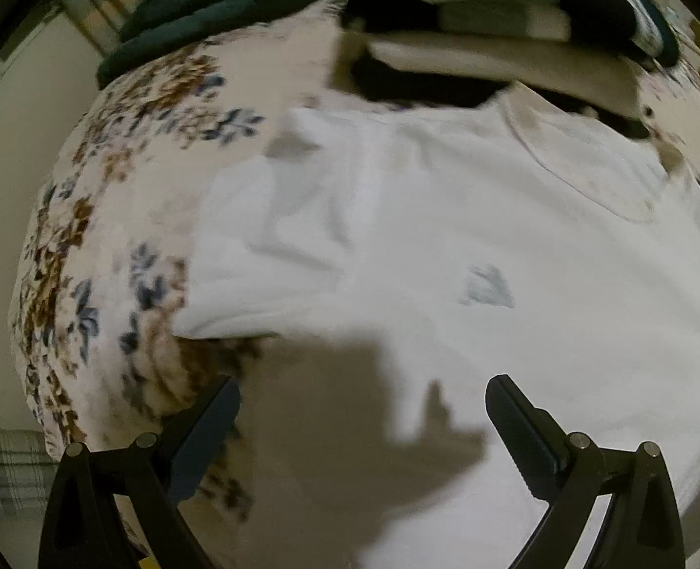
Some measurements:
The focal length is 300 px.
The range from the camera to pixel column 368, row 85 is 0.237m.
From the viewpoint of this photo, pixel column 393, row 252 is 0.188m away.
Going straight from pixel column 254, row 324 to pixel column 368, row 85 covers 0.236m.
The camera's distance to pixel column 254, row 324 comes out to 0.192m.
